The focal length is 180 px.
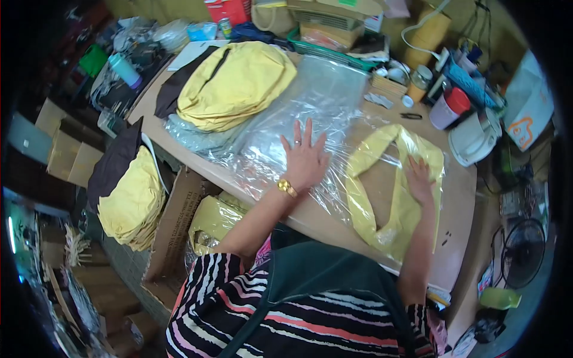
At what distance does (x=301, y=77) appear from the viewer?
536 millimetres

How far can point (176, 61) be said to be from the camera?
672 millimetres

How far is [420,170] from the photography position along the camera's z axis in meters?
0.393

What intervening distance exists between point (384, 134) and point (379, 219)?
22.0cm

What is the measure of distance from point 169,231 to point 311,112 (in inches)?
30.19

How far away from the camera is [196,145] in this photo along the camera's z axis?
0.449 meters

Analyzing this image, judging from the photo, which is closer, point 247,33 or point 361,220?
point 361,220

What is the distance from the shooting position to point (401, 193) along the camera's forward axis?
405 millimetres

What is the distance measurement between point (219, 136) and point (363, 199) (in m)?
0.391

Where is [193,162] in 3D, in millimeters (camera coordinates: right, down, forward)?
(-289, -61, 535)

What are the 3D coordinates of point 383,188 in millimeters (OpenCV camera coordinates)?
(264, 18, 436)

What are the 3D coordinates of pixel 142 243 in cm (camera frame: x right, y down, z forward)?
(-65.7, 28.8, 63.1)

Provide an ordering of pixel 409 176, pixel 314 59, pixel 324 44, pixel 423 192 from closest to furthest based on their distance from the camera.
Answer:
pixel 423 192 → pixel 409 176 → pixel 324 44 → pixel 314 59

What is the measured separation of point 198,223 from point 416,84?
111.8 cm

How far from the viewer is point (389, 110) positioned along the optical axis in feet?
1.605

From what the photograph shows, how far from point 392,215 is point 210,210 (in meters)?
0.787

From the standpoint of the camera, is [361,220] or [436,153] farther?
[436,153]

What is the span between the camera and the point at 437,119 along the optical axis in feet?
1.458

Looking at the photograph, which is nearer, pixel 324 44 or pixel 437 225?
pixel 437 225

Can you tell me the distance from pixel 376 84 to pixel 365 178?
1.120 feet

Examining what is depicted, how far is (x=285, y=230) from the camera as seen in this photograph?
50.0 centimetres

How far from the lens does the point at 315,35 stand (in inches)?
18.39

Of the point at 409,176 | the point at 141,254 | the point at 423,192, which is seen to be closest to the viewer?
the point at 423,192
